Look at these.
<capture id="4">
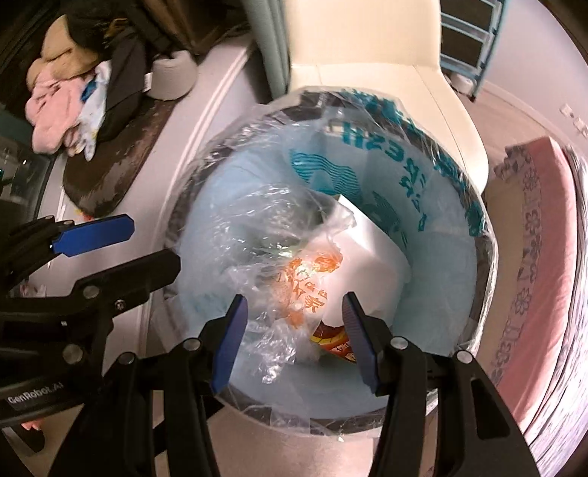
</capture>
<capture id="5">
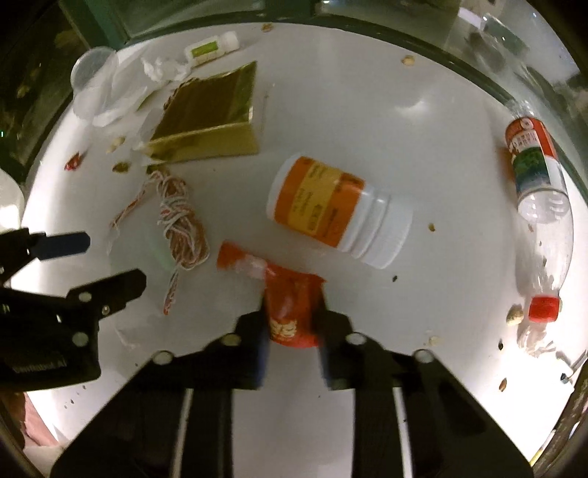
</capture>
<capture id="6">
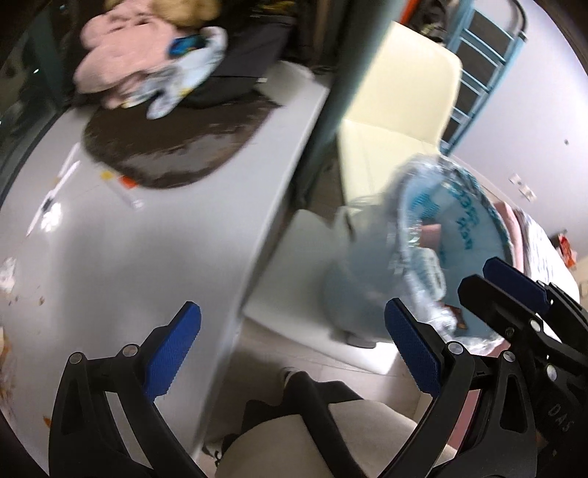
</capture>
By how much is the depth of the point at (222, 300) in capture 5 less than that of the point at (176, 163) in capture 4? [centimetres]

17.2 cm

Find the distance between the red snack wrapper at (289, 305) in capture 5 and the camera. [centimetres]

9.6 cm

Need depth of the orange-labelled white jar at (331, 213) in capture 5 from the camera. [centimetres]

10.1 cm

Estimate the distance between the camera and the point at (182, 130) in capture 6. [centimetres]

28.6 cm

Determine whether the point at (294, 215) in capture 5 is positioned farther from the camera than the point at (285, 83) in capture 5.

no

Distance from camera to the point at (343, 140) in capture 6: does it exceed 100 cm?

no

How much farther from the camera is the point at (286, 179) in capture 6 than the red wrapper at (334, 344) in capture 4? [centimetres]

11.3 cm

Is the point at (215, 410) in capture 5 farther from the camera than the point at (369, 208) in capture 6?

no

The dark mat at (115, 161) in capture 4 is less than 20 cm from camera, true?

no

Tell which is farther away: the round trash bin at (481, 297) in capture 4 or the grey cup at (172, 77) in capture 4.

the grey cup

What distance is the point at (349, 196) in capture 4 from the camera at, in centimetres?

24.8 cm

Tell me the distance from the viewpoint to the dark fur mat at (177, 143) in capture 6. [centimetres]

27.7 cm

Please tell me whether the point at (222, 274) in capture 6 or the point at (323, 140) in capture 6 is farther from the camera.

the point at (323, 140) in capture 6

